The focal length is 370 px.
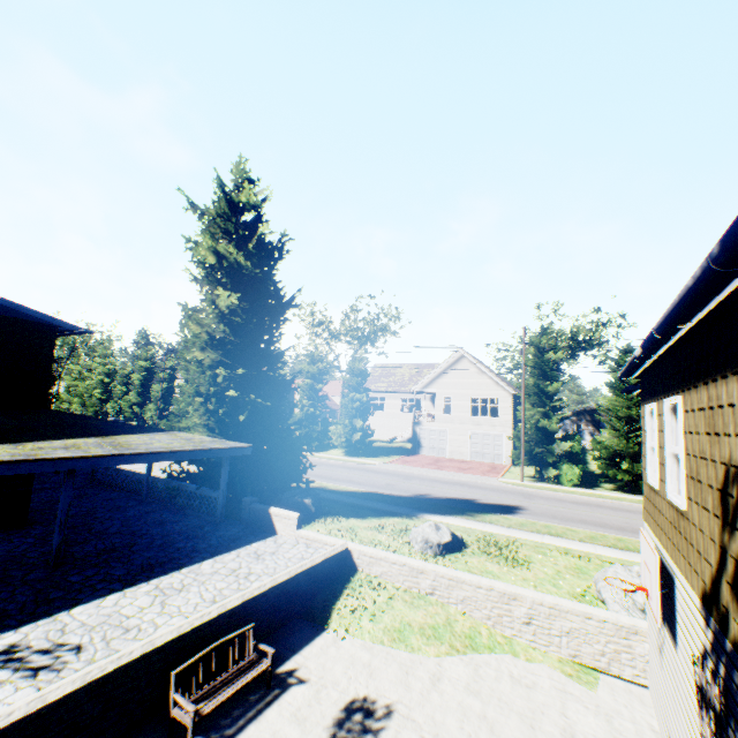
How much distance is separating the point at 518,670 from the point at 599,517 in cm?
1346

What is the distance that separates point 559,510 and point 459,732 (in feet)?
52.0

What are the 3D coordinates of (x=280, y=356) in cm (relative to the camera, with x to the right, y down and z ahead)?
(-396, -54, 1655)

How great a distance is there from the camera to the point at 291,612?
9508 millimetres

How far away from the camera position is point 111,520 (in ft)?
44.9

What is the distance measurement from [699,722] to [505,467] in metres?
30.5

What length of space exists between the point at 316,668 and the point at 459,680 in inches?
121

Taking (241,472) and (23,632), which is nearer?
(23,632)

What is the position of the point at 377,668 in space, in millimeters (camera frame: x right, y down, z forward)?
(190, 6576, 8109)

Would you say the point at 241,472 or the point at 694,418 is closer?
the point at 694,418

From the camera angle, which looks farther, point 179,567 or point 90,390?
point 90,390

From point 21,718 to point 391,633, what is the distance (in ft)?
22.9

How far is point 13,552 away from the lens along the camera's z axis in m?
10.4

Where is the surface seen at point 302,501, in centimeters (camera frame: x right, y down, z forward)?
(-282, 561, 1568)

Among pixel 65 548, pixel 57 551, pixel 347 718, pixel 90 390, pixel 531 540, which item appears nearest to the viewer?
pixel 347 718

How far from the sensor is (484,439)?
36.3 m

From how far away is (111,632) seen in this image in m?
7.18

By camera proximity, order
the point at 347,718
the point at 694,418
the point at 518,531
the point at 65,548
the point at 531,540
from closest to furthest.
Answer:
the point at 694,418
the point at 347,718
the point at 65,548
the point at 531,540
the point at 518,531

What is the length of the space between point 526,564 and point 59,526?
13.9 m

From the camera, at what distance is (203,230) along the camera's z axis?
53.1 feet

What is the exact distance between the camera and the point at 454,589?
10109 millimetres

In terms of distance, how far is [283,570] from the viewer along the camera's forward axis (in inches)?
409

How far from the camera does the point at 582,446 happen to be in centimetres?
5391
